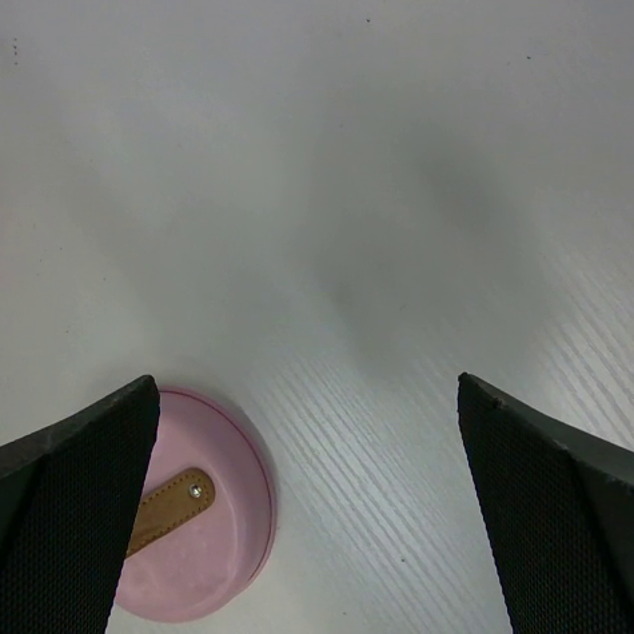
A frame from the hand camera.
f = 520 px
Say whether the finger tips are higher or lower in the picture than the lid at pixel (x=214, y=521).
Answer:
higher
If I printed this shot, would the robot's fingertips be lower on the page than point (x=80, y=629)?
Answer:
no
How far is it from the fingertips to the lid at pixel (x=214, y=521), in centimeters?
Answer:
10.9 centimeters
